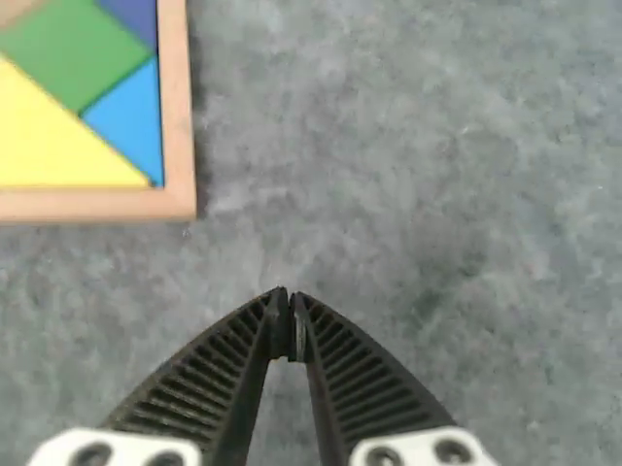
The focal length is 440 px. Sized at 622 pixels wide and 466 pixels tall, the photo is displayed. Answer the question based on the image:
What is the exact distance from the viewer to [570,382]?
0.177m

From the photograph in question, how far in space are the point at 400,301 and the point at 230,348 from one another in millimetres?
84

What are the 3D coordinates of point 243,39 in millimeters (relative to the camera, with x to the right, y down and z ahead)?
(-25, -75, 176)

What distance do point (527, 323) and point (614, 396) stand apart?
48 millimetres

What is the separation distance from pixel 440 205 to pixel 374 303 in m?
0.051

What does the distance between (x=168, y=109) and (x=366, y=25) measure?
0.095 meters

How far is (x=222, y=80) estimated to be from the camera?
17.1 centimetres

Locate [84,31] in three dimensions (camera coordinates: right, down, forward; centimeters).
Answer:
(-7.9, -6.9, 15.7)

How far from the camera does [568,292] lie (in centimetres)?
18.6

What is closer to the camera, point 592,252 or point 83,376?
point 83,376

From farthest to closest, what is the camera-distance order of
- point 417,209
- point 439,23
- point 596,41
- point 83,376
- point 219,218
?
1. point 596,41
2. point 439,23
3. point 417,209
4. point 219,218
5. point 83,376

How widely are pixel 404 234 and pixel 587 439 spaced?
0.353ft

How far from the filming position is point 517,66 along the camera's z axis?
0.692 feet

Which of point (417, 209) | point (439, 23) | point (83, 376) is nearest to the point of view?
point (83, 376)

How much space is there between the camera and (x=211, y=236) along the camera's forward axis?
155 millimetres

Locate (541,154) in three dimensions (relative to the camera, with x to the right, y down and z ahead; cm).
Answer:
(10.7, -3.3, 20.1)

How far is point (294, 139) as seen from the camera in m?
0.172

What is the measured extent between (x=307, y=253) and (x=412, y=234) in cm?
4.4

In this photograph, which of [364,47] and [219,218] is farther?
[364,47]

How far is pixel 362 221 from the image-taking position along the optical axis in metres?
0.172

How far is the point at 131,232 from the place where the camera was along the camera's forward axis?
0.149m

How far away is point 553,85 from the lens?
8.40 inches
